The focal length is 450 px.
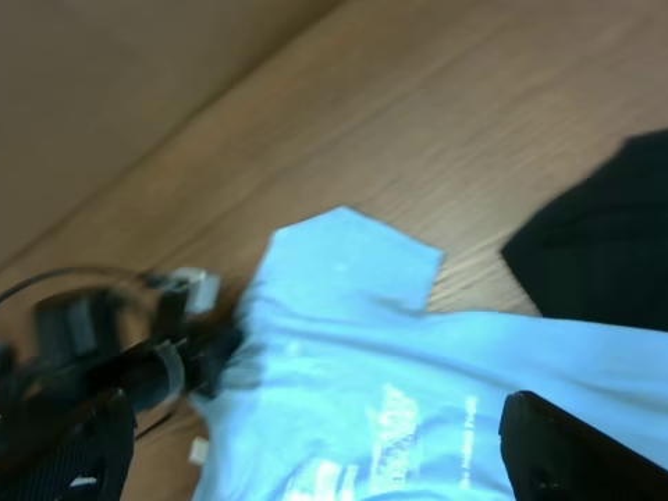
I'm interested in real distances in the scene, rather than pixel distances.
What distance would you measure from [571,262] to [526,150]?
127mm

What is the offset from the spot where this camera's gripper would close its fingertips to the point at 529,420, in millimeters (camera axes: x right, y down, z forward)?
(40, -3, -10)

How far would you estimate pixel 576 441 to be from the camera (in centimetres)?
7.1

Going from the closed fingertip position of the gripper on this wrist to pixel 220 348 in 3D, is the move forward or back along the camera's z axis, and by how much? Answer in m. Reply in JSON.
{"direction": "forward", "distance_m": 0.377}

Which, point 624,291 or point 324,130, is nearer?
point 624,291

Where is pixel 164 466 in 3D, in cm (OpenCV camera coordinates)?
(-21.8, 27.8, 57.0)

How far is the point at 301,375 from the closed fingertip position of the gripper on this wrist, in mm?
452

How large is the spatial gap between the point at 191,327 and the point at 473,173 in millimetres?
349

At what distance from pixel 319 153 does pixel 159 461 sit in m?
0.447

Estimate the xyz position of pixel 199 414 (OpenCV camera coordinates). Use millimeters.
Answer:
(-171, 208, 566)

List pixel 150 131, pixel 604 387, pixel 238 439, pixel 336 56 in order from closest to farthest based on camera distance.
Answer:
pixel 604 387 < pixel 238 439 < pixel 336 56 < pixel 150 131

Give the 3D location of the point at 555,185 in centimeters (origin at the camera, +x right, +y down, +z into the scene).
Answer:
(22.9, -6.7, 47.5)

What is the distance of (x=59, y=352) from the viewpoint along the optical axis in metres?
0.348

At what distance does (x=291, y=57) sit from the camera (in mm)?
616

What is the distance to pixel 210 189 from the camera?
62.2 cm

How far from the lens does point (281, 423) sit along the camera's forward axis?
529mm

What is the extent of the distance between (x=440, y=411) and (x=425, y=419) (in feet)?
0.061

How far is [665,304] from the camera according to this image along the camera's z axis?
42.4 cm

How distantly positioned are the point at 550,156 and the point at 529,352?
20.5 cm

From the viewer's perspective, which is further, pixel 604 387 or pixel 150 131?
pixel 150 131

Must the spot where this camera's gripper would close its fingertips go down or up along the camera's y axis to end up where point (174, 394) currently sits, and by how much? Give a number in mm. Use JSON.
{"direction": "down", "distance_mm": 107}

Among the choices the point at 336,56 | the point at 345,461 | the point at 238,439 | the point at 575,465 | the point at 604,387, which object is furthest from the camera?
the point at 336,56

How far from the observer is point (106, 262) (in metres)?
0.663

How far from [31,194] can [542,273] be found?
663mm

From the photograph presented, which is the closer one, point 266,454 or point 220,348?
point 220,348

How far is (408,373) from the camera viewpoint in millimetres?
491

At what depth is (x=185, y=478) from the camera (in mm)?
557
